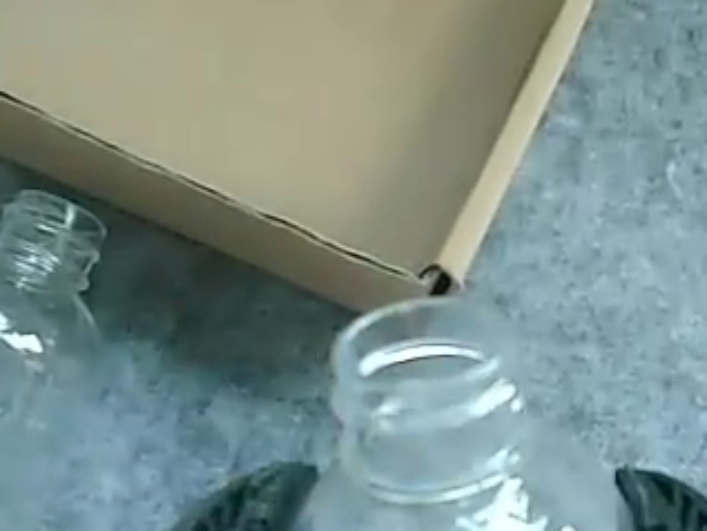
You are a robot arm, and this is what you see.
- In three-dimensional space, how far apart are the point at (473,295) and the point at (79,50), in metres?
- The distance is about 0.105 m.
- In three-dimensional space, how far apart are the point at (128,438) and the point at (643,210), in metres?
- The distance is about 0.126 m.
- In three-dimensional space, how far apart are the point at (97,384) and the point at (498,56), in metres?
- The distance is about 0.120 m.
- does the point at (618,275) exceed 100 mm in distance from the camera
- Yes
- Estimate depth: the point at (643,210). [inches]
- Roughly 9.2 in.
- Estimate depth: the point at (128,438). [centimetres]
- 21.0 cm, roughly.
